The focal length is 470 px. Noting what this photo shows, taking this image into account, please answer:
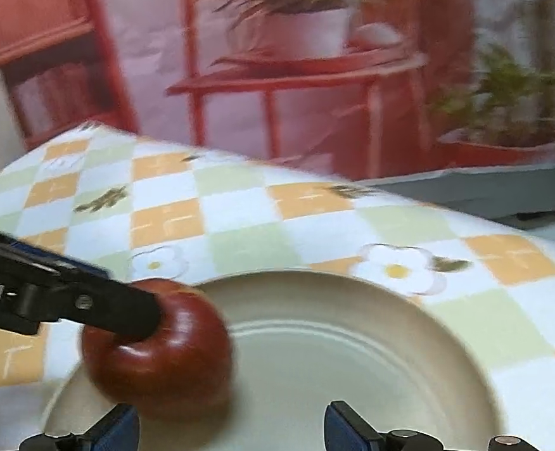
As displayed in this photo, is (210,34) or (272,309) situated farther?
(210,34)

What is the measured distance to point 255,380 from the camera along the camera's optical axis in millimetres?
220

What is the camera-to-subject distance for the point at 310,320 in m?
0.241

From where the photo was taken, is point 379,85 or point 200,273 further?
point 379,85

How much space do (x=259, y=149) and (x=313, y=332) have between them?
669 mm

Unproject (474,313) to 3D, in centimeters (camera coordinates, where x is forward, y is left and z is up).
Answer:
(25.2, -11.4, -4.7)

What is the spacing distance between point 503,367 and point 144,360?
0.580 ft

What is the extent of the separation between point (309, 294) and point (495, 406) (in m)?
0.112

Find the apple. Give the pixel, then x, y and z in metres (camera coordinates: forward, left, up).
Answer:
[178,365], at (0.172, 0.038, -0.053)

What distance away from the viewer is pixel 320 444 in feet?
0.618

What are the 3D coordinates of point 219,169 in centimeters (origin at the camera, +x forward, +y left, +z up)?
(42.5, 5.2, 5.1)

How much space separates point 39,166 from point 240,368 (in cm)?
39.4

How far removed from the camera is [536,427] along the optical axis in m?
0.185

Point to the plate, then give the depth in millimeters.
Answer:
(381, 352), 221 millimeters

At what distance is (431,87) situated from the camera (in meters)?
0.858

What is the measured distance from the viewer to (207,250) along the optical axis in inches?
12.67

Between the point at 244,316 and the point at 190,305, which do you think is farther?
the point at 244,316

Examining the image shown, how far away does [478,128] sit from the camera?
91.8 centimetres

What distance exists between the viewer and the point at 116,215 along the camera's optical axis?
0.376 m
